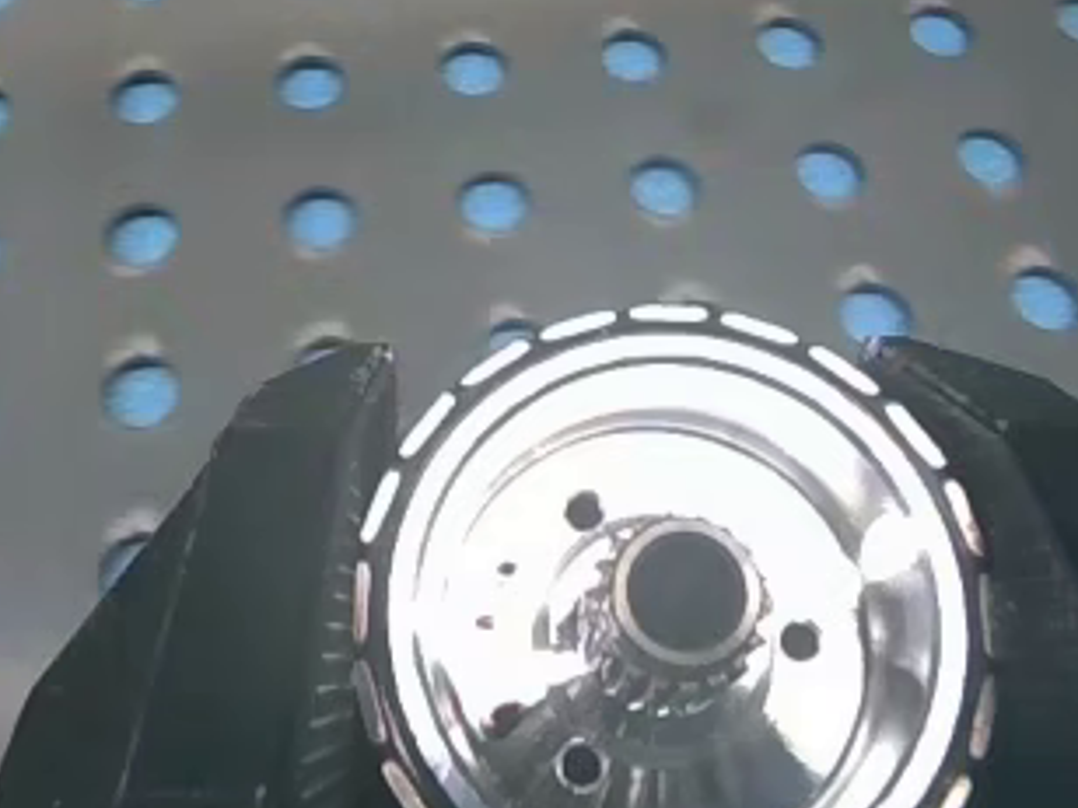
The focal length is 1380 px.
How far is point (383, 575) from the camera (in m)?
0.087
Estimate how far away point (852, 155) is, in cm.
14.5
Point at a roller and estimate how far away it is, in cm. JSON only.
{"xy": [673, 631], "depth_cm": 8.4}
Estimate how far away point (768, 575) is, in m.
0.085
